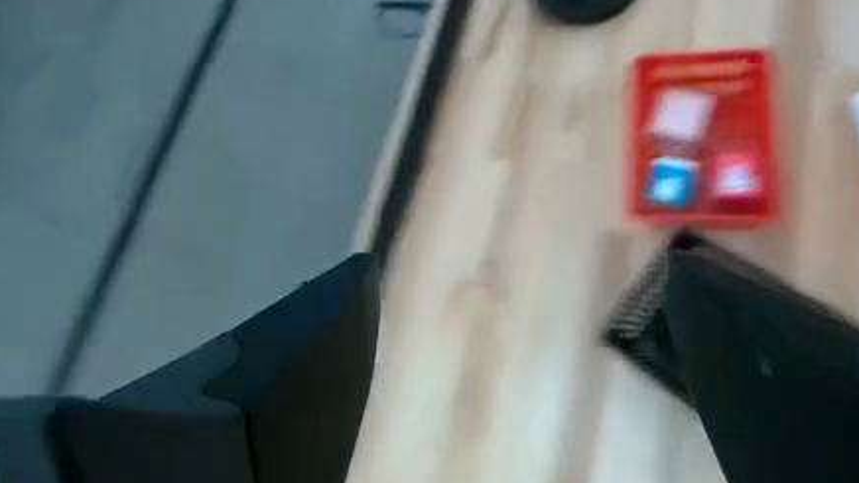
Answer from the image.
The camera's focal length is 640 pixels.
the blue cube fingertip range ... 44.8 centimeters.
